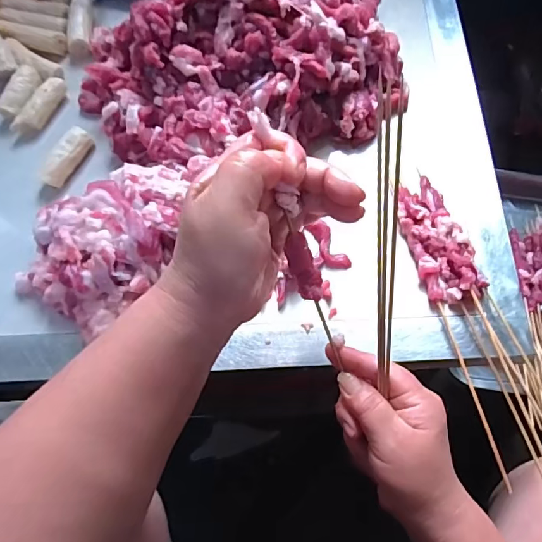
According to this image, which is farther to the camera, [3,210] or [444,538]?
[3,210]

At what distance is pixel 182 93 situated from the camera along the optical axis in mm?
441

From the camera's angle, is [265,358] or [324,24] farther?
[324,24]

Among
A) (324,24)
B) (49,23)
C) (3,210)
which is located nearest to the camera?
(324,24)

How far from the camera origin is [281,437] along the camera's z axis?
825 mm

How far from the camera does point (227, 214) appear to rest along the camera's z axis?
244 mm

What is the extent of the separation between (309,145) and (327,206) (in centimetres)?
18.4

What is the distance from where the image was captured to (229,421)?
836 millimetres

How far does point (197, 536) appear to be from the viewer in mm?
793

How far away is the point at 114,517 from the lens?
242mm

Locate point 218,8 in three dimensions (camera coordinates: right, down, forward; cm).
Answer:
(-4.0, -22.8, 44.4)

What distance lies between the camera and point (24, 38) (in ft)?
1.745

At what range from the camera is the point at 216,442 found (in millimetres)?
830

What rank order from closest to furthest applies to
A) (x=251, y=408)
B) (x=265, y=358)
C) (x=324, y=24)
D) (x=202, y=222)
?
(x=202, y=222)
(x=265, y=358)
(x=324, y=24)
(x=251, y=408)

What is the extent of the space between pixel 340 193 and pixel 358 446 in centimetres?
17.4

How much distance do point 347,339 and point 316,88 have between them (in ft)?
0.753

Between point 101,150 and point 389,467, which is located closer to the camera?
point 389,467

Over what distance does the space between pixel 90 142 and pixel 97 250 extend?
0.154 metres

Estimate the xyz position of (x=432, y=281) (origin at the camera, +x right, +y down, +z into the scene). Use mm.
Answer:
(137, 9, 368)

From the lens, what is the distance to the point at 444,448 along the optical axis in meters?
0.288

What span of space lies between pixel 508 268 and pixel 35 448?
358 millimetres

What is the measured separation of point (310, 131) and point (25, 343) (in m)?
0.299

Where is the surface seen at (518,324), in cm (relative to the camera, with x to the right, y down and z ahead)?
(20.7, 4.4, 35.0)
